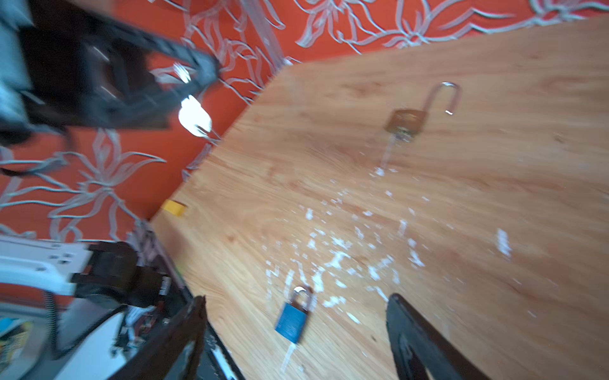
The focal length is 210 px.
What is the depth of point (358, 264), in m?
0.298
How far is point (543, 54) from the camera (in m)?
0.346
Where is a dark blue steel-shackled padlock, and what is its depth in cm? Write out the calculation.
Location: (292, 318)
Opposite edges: (283, 309), (306, 317)
Size in the image = sqrt((306 - 283)^2 + (317 - 309)^2) = 24 px
Physical size ≈ 3.4 cm
Depth = focal length * physical size / size in the image = 210 * 3.4 / 24 = 29.8 cm
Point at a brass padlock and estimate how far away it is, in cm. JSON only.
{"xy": [407, 120], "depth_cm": 38.1}
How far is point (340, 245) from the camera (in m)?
0.325
